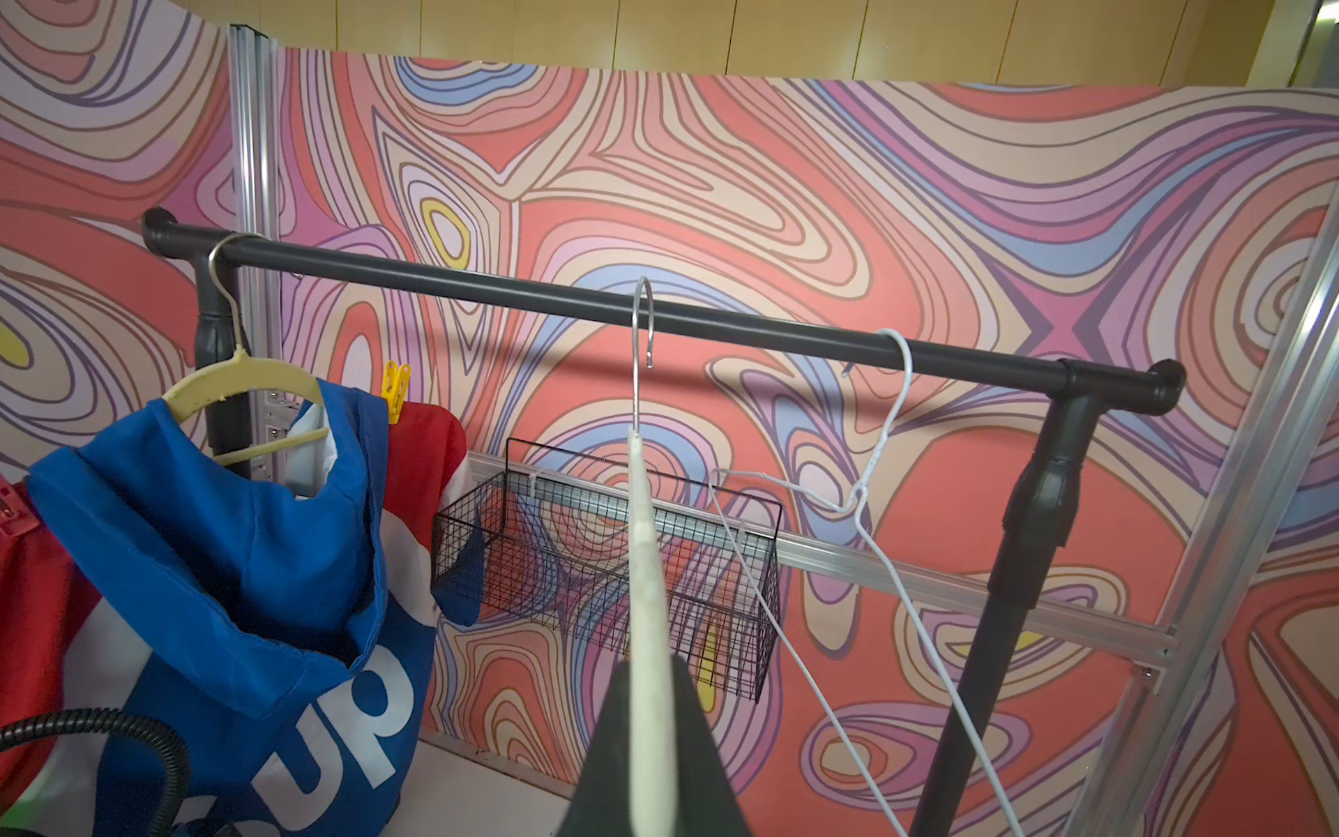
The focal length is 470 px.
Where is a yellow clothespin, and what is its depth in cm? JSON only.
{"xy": [397, 373], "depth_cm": 45.7}
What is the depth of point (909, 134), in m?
0.507
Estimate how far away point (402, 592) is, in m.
0.490
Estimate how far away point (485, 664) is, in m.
0.759
